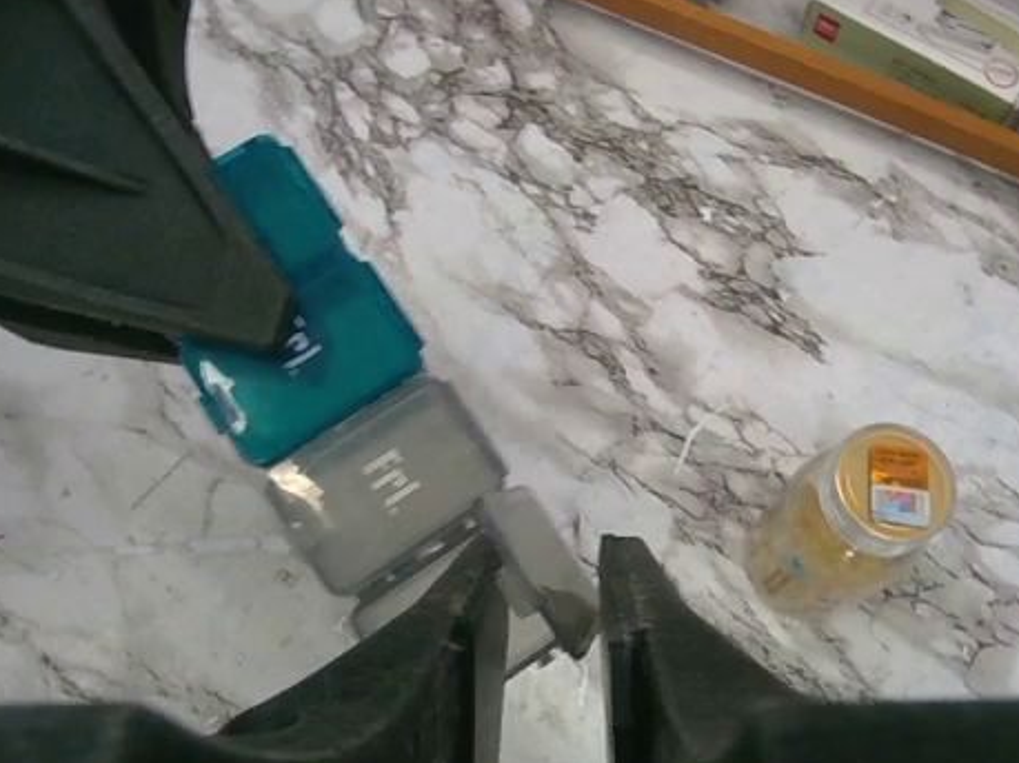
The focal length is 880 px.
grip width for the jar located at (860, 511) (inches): 1.8
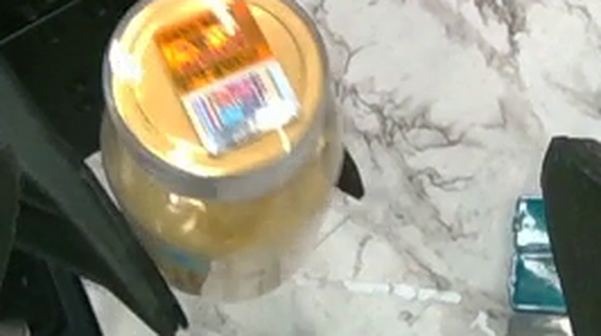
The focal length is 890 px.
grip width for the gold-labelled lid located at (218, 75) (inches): 1.6
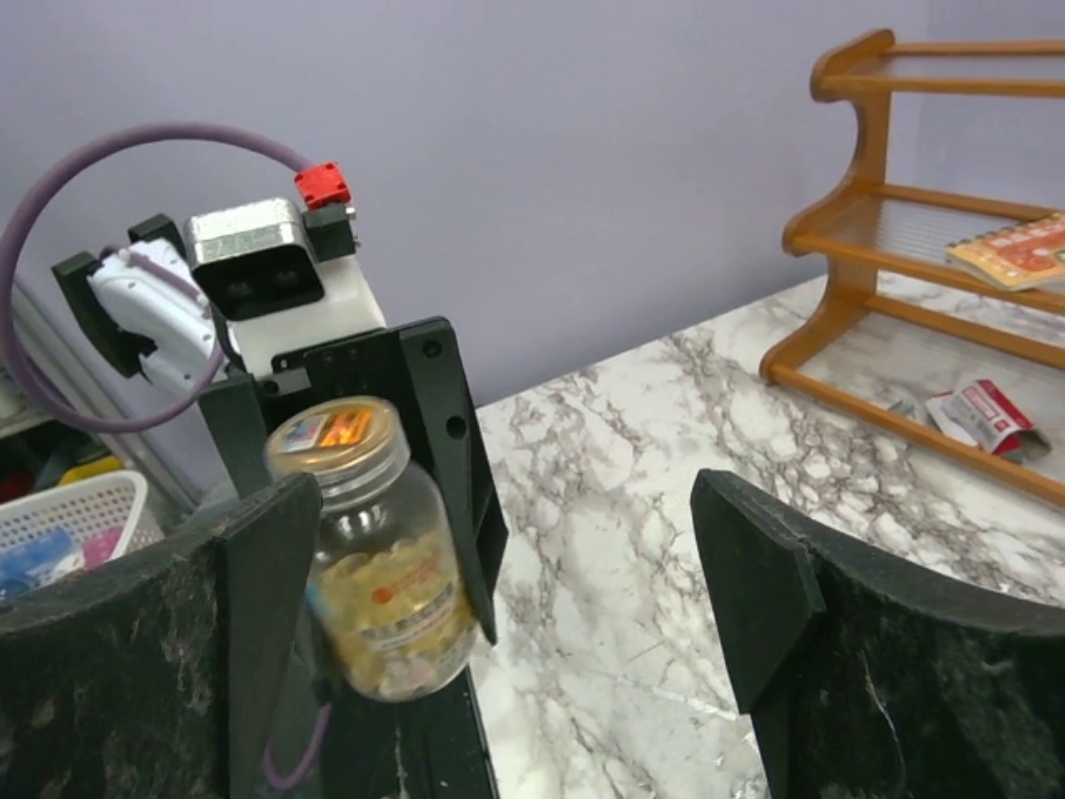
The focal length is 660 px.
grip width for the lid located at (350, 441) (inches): 1.5
